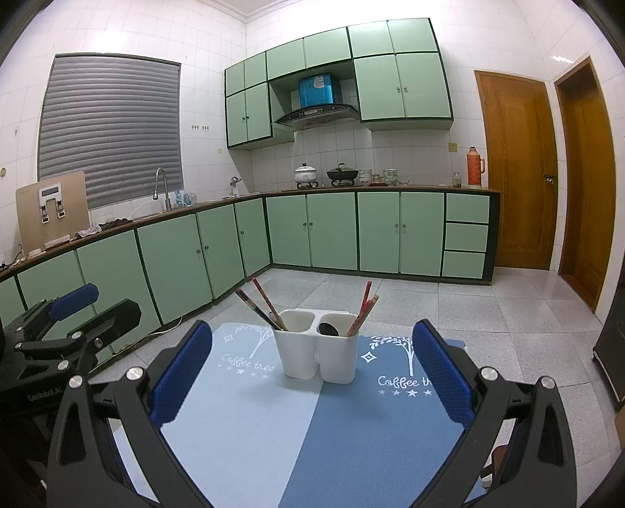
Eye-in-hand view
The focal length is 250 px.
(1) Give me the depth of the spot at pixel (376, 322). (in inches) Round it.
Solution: 57 in
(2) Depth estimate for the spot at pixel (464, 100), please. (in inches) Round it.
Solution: 65 in
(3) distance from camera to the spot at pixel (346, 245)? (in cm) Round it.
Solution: 212 cm
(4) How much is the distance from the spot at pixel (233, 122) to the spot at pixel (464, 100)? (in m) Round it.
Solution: 2.43 m
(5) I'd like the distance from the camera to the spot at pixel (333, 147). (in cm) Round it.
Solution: 241 cm
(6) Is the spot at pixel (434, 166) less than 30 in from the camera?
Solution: no
